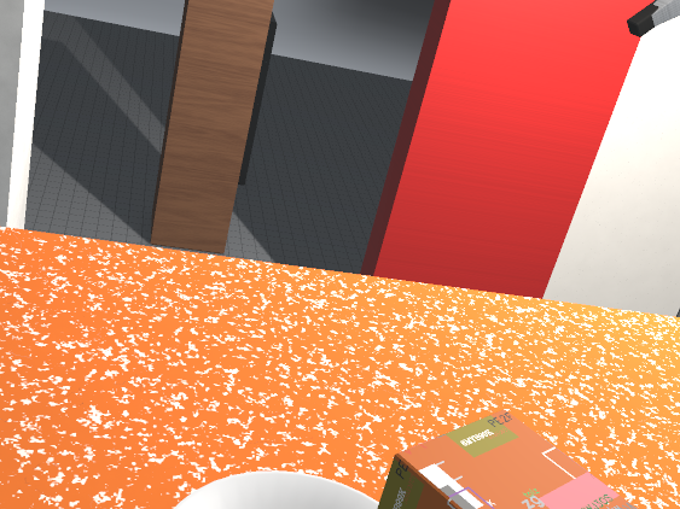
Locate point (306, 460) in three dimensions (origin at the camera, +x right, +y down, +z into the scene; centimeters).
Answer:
(-2.3, 14.1, 64.1)

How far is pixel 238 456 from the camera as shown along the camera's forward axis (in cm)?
62.8

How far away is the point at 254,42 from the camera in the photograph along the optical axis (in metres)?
2.407

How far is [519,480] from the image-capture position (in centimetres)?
35.3

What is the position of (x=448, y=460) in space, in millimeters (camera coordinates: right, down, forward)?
(41, 78, 354)

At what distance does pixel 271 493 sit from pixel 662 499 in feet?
1.007

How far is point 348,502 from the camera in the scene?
0.585m

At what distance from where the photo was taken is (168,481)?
0.591 m

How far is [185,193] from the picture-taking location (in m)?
2.572

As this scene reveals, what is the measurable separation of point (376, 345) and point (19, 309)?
287 mm

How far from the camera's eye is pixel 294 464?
63.3 centimetres

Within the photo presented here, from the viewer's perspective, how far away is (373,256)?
2.272 metres

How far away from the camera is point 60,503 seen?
554 millimetres

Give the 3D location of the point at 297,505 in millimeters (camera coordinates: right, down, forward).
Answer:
(-26, 156, 580)
